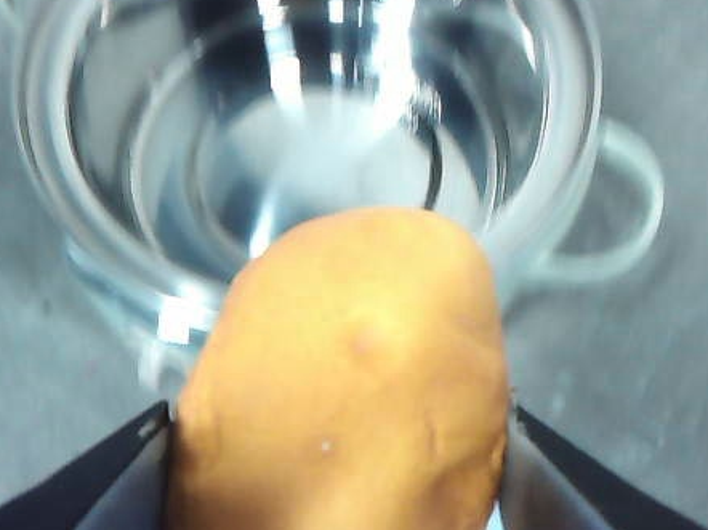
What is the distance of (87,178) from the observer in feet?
0.951

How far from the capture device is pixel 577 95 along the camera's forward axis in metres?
0.291

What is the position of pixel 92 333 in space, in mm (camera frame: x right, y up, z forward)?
(-142, -37, 389)

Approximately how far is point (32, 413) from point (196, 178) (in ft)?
0.493

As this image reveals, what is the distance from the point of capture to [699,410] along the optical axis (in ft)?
1.250

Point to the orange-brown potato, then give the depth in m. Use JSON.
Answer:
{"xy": [337, 410], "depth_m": 0.103}

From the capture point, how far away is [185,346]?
11.00 inches

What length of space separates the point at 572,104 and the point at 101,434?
0.276 metres

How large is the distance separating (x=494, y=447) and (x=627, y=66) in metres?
0.396

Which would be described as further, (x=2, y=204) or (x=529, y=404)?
(x=2, y=204)

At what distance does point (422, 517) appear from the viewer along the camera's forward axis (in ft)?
0.333

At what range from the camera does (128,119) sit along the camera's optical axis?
1.173 feet

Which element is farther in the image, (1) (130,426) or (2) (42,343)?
(2) (42,343)

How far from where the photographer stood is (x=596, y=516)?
3.74 inches

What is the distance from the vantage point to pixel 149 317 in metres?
0.275

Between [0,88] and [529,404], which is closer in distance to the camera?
[529,404]

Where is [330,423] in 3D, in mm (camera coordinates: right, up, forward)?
(-3, -23, 102)

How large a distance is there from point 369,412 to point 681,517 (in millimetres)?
42
